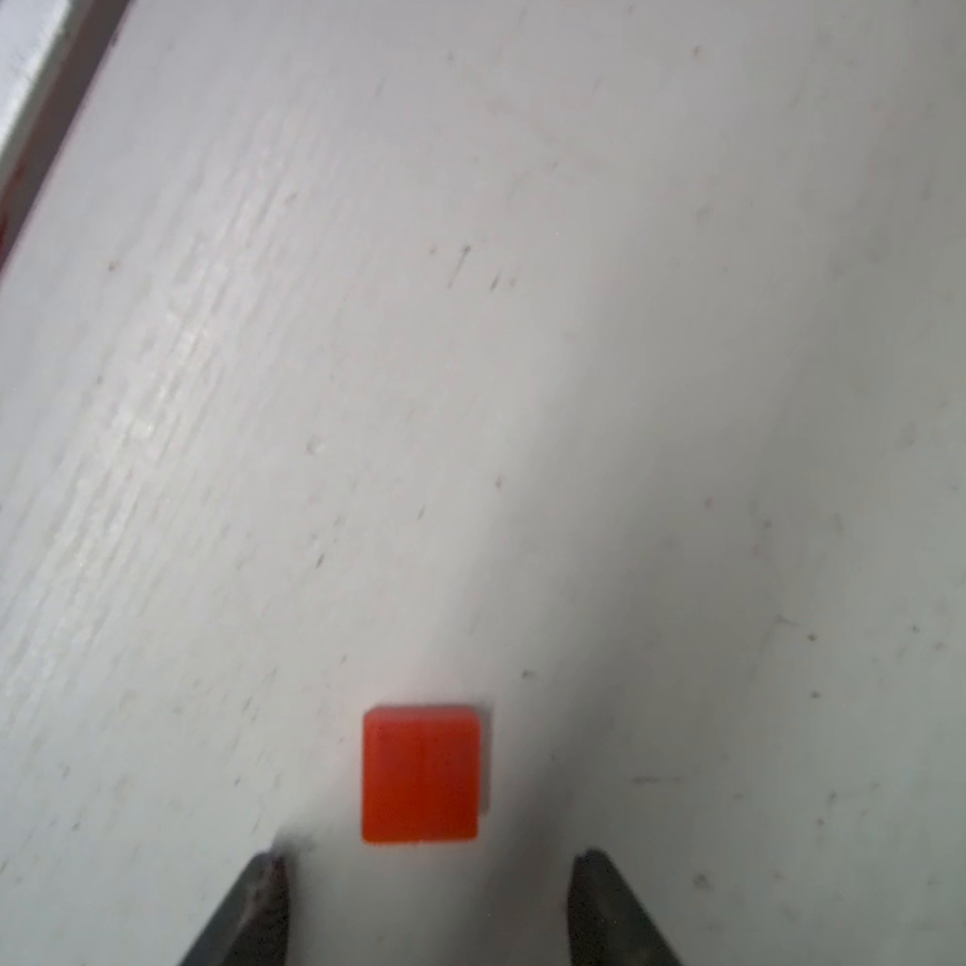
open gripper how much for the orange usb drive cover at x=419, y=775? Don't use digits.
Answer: Two centimetres.
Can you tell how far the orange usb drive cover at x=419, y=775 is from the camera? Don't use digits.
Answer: Ten centimetres.
